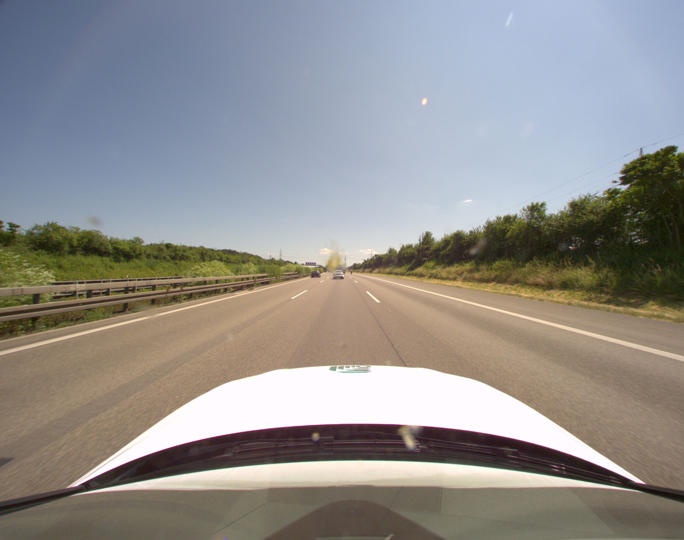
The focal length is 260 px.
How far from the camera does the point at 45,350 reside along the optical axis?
5242 millimetres

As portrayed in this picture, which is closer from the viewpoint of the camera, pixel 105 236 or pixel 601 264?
pixel 601 264

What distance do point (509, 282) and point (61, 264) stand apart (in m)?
45.2

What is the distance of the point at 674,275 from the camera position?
9944 millimetres

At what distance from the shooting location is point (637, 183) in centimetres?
1244

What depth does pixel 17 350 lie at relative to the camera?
516cm

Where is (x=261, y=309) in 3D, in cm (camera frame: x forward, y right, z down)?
(1011, -339, 160)

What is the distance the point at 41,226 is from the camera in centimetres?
2932

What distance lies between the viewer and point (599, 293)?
1227 cm

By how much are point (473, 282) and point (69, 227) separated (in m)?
48.5

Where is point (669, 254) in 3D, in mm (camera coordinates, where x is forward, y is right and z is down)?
(11521, 14504, -617)

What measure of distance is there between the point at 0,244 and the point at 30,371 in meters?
37.1

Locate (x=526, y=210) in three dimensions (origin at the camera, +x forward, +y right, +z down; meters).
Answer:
(22.09, 15.47, -4.94)

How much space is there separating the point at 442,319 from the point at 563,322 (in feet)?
10.6

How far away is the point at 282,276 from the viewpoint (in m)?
31.6

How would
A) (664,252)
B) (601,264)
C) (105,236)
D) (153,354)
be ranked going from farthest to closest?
(105,236)
(601,264)
(664,252)
(153,354)

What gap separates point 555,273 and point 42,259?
1876 inches

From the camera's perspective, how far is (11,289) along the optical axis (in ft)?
19.7

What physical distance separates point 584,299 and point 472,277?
42.7 ft

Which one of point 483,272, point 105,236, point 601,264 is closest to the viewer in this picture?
point 601,264

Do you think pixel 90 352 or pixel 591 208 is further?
pixel 591 208

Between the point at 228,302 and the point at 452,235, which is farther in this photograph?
the point at 452,235

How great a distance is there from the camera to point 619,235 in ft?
51.3
